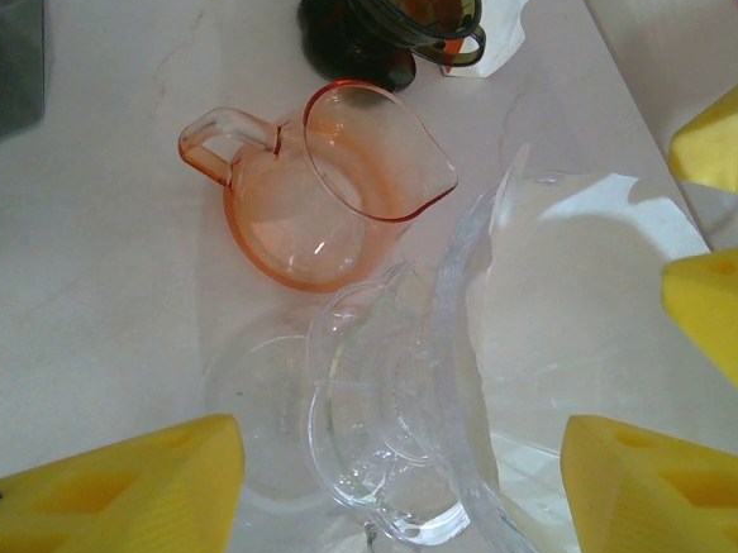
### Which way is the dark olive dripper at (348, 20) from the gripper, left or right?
left

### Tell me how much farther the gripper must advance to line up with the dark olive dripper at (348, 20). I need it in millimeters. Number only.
290

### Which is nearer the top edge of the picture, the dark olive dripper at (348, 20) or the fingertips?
the dark olive dripper at (348, 20)

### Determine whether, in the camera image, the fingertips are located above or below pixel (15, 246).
below

